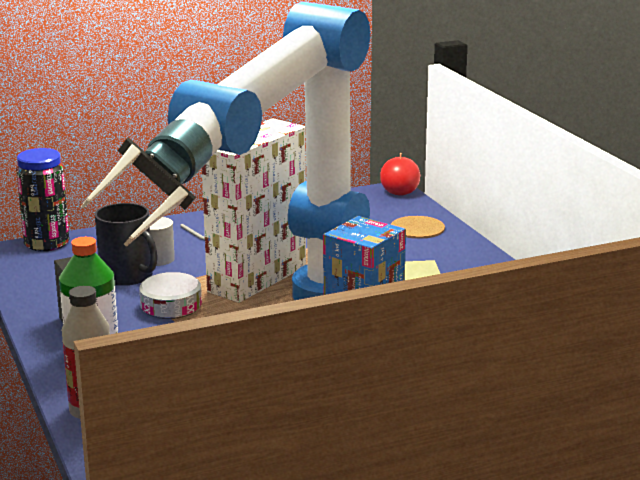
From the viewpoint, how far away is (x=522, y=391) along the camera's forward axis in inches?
53.76

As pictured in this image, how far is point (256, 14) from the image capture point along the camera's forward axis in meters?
2.207

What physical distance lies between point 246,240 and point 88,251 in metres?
0.260

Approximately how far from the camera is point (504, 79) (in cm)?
521.5

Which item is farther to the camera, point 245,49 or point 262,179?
point 245,49

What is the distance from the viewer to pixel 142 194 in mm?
2247

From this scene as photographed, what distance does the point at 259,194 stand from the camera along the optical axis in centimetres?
176.5

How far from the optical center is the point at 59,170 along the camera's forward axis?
1920 millimetres

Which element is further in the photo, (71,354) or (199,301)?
(199,301)

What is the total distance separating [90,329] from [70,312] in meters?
0.031

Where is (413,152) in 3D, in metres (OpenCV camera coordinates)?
(0.322, -0.301, 4.389)

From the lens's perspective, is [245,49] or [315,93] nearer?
[315,93]

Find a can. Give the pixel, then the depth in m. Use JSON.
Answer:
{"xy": [170, 295], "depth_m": 1.730}

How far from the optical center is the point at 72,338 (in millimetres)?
1462

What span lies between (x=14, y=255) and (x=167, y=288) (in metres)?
0.323

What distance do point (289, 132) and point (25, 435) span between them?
894mm

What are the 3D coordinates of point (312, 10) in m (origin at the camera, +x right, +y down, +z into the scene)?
(-0.010, -0.293, 1.632)

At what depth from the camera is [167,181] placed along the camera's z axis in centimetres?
143.3

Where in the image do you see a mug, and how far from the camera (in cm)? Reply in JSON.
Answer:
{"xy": [113, 237], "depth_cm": 181.3}
